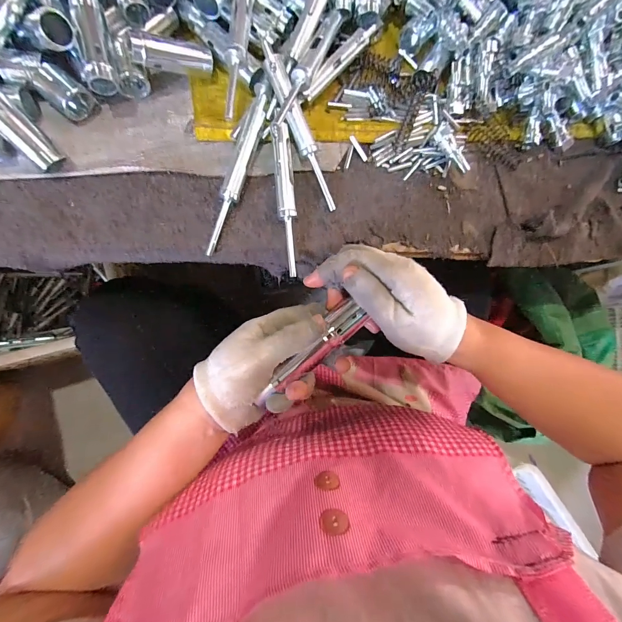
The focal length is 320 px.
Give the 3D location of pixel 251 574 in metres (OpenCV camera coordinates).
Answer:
(-0.032, 0.142, 0.173)

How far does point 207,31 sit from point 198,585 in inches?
17.16

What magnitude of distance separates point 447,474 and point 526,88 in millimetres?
391

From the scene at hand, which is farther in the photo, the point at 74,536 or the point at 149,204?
the point at 149,204

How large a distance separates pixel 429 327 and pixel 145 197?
0.28 m

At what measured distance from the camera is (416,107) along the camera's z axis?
33.7 centimetres

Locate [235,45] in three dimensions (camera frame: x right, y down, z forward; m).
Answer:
(-0.066, -0.235, 0.284)

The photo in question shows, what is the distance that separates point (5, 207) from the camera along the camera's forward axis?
0.922 feet

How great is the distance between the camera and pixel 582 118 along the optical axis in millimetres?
383

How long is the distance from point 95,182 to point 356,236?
0.25 m

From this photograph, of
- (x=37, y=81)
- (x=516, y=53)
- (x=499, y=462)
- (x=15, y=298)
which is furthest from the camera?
(x=15, y=298)

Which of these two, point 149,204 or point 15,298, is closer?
point 149,204

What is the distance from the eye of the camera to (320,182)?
0.32 m

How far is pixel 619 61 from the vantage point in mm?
337

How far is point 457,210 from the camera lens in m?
0.35

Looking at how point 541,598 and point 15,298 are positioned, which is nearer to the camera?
point 541,598

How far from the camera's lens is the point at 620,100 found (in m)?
0.36

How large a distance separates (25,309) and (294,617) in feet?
2.45

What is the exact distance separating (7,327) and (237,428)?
65.5cm

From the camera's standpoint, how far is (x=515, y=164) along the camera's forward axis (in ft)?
1.20

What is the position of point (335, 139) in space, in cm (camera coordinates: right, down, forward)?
(2.5, -17.6, 33.0)

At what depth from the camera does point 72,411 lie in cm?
81.6

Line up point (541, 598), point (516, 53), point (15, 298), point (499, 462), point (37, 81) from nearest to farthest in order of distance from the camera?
1. point (541, 598)
2. point (499, 462)
3. point (37, 81)
4. point (516, 53)
5. point (15, 298)
